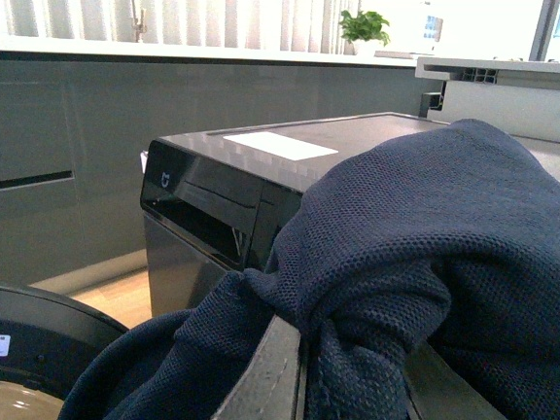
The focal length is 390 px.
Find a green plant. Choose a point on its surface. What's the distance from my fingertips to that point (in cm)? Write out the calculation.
Where the fingertips would meet: pixel (317, 278), depth ≈ 10.0 cm
Green plant: pixel (363, 26), depth ≈ 230.8 cm
Forward = object depth − fingertip depth = 230.8 − 10.0 = 220.8 cm
Right of the fingertips ≈ 44.7 cm
Down from the fingertips ≈ -100.8 cm
Distance = √(forward² + right² + down²) = √(220.8² + 44.7² + (-100.8)²) = 246.8 cm
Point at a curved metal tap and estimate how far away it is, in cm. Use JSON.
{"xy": [138, 25], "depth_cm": 170.7}
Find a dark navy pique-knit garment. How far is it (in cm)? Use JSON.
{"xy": [438, 237], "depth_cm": 6.8}
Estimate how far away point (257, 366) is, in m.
0.07
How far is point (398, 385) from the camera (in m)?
0.06
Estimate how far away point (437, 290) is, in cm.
6.7
